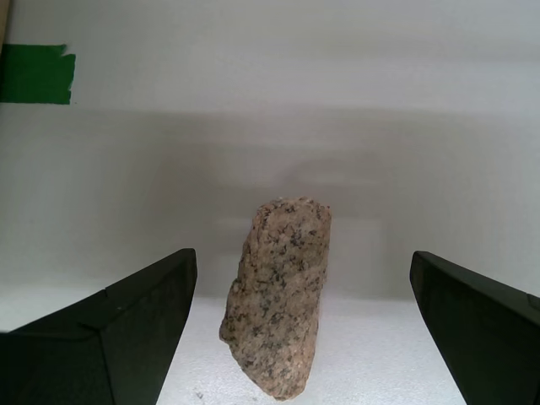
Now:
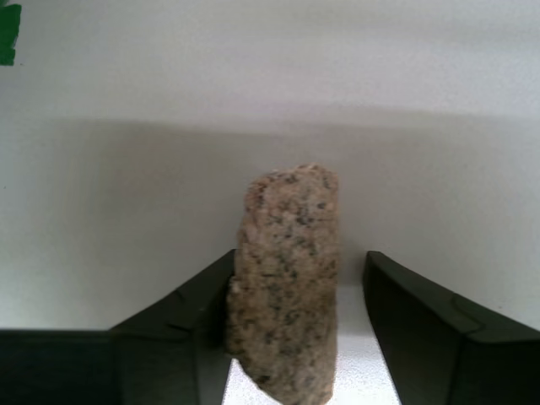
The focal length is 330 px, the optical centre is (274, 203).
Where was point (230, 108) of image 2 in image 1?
[249, 132]
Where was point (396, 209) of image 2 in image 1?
[393, 213]
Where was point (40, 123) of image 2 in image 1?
[91, 150]
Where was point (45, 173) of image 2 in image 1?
[96, 191]
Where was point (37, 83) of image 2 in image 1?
[89, 117]
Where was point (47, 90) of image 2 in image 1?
[97, 123]
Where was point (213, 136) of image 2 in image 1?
[236, 156]
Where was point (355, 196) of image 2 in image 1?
[357, 202]
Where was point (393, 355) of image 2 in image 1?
on the gripper
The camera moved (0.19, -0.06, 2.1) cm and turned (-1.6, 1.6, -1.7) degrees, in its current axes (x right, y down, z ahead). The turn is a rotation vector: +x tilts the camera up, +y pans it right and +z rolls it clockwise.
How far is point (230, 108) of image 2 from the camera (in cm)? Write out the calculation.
In image 1: (249, 132)
Lens distortion: small
Corrected for the turn = (249, 132) rotated by (1.6, -1.6, 1.7) degrees = (242, 121)
Disparity in y = 121 - 108 = 13 px
Pixels from centre = 121 - 203 = -82 px
Depth = (focal length * move down - pixels from centre * move ahead) / disparity = (330 * (-0.06) - (-82) * 2.1) / 13 = (-19.8 - (-172.2)) / 13 = 152.4 / 13 = 11.7 cm
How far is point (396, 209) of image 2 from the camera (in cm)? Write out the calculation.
In image 1: (393, 213)
Lens distortion: small
Corrected for the turn = (393, 213) rotated by (1.6, -1.6, 1.7) degrees = (382, 207)
Disparity in x = 382 - 396 = -14 px
Pixels from centre = 382 - 274 = 108 px
Depth = (focal length * move right - pixels from centre * move ahead) / disparity = (330 * 0.19 - 108 * 2.1) / (-14) = (62.7 - 226.8) / (-14) = -164.1 / (-14) = 11.7 cm
